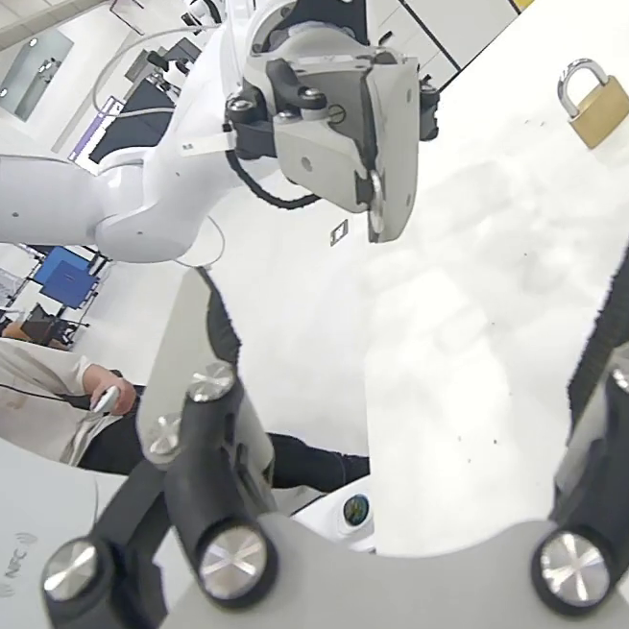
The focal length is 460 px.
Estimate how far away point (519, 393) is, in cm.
28.3
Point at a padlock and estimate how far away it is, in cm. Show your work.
Position in the image: (606, 106)
Edge pixels: (569, 116), (616, 79)
Size in pixels = √((616 - 569)² + (116 - 79)²) = 60 px
Physical size ≈ 4.1 cm
Depth = focal length · physical size / size in pixels = 460 · 4.1 / 60 = 31.4 cm
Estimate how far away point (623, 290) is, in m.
0.09
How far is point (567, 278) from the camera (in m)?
0.30
